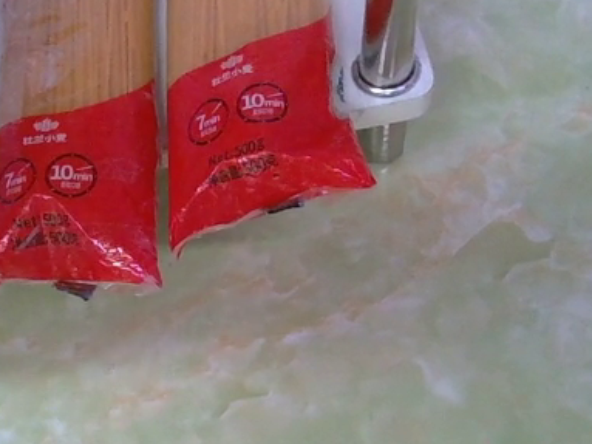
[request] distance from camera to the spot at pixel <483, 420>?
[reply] 28.0 centimeters.
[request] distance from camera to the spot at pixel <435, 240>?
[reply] 32.2 centimeters.
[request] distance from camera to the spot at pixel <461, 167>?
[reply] 33.9 centimeters.
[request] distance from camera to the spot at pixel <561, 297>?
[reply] 30.2 centimeters.
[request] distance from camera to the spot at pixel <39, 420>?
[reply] 29.7 centimeters.
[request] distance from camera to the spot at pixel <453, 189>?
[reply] 33.4 centimeters.
